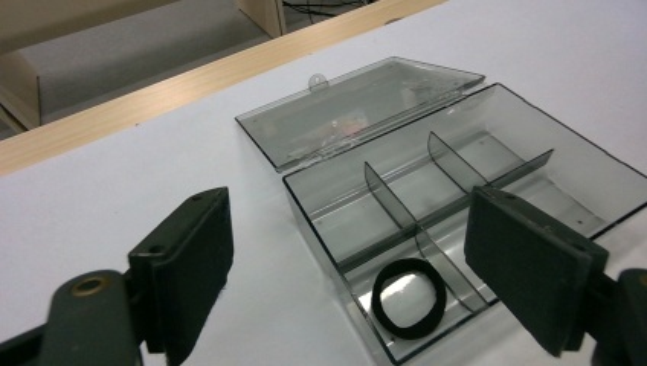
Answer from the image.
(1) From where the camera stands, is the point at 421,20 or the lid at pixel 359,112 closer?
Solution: The lid at pixel 359,112
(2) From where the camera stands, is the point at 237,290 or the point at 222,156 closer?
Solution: The point at 237,290
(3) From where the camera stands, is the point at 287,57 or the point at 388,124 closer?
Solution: The point at 388,124
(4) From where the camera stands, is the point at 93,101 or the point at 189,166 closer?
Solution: The point at 189,166
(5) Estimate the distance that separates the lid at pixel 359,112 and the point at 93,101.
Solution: 144.8 cm
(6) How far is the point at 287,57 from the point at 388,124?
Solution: 24.0 cm
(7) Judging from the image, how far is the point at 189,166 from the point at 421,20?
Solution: 33.8 cm
